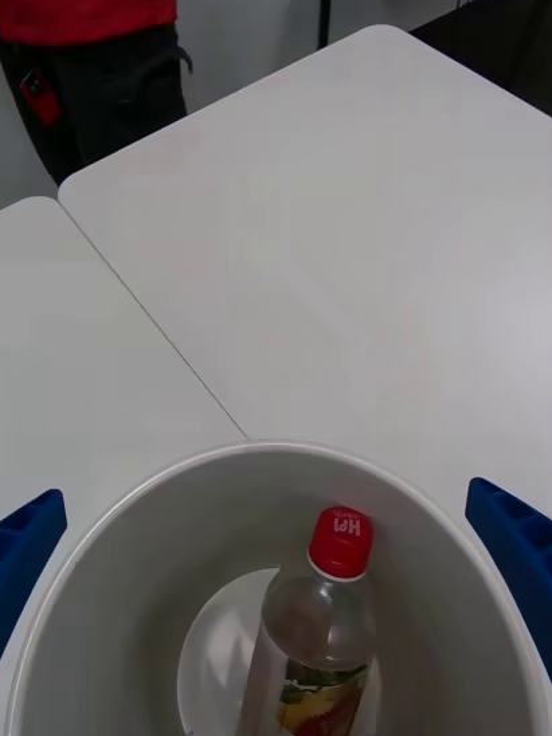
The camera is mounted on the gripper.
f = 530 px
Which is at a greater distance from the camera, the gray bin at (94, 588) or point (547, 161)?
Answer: point (547, 161)
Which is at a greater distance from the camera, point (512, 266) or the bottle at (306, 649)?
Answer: point (512, 266)
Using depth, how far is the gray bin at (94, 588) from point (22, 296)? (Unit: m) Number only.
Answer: 0.430
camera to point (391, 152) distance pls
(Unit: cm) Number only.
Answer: 68.6
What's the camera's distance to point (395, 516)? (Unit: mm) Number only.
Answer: 265
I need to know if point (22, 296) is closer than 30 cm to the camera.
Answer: no
